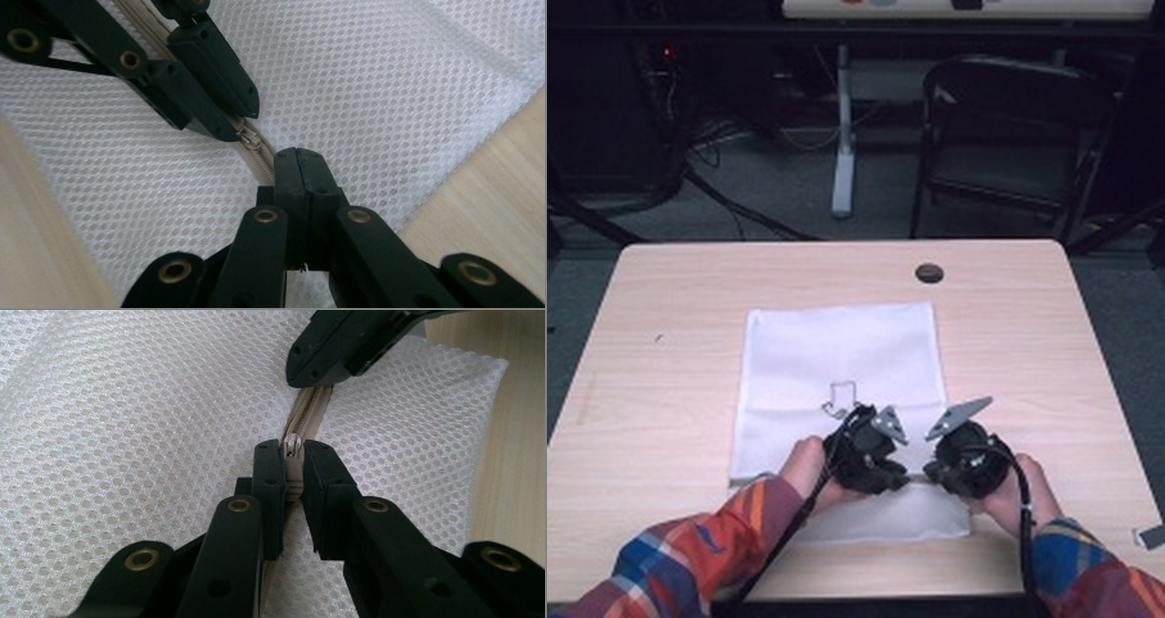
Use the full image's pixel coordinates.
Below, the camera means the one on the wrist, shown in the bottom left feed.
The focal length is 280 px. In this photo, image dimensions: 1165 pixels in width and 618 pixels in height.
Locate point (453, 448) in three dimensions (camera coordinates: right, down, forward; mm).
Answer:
(85, -7, 130)

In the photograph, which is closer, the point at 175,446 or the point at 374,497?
the point at 374,497

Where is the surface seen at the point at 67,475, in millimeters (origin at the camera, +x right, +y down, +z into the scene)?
(-79, 4, 107)

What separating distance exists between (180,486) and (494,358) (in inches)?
6.87

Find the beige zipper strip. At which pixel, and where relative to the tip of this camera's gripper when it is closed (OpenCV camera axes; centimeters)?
(309, 410), offset (0.6, -2.6, 1.3)

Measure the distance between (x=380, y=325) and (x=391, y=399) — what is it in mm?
58

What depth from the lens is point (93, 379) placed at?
0.384 ft

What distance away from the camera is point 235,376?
12.7cm

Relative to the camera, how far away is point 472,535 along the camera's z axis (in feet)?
0.398

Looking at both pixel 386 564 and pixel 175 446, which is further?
pixel 175 446

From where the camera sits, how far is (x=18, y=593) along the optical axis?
9.4cm

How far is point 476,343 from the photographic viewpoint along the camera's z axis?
152mm

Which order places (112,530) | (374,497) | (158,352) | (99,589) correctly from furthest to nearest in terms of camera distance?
(158,352) → (112,530) → (374,497) → (99,589)

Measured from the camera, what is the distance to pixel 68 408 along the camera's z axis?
113 millimetres

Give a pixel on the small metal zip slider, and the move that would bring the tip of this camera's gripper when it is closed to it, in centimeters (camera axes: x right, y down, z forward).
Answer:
(292,448), offset (-0.2, -0.8, -0.7)

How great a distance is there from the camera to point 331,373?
95mm

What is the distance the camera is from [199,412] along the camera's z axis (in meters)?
0.119

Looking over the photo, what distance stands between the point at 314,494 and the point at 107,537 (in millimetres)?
79

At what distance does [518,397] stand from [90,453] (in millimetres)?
206
